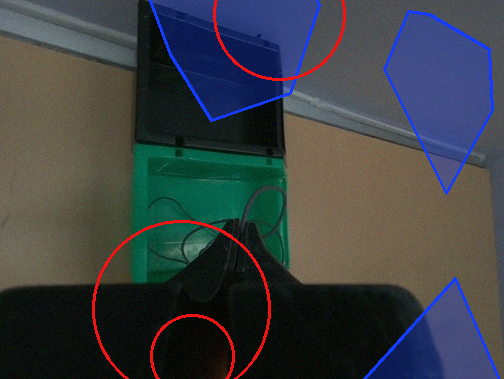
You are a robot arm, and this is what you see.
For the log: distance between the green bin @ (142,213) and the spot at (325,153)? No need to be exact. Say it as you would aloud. twenty-nine centimetres
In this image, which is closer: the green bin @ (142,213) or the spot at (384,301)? the spot at (384,301)
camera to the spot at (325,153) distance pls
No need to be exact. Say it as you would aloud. forty-five centimetres
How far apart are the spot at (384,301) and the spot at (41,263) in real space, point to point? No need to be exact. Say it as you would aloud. thirty centimetres
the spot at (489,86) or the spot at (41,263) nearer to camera the spot at (41,263)
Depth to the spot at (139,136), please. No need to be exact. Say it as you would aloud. twenty-three centimetres
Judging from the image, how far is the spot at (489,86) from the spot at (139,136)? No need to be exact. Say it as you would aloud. forty-four centimetres
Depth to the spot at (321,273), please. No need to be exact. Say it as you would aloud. forty-two centimetres
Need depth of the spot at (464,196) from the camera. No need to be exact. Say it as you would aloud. sixty-five centimetres
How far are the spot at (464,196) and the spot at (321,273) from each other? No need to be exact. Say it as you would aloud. forty-four centimetres
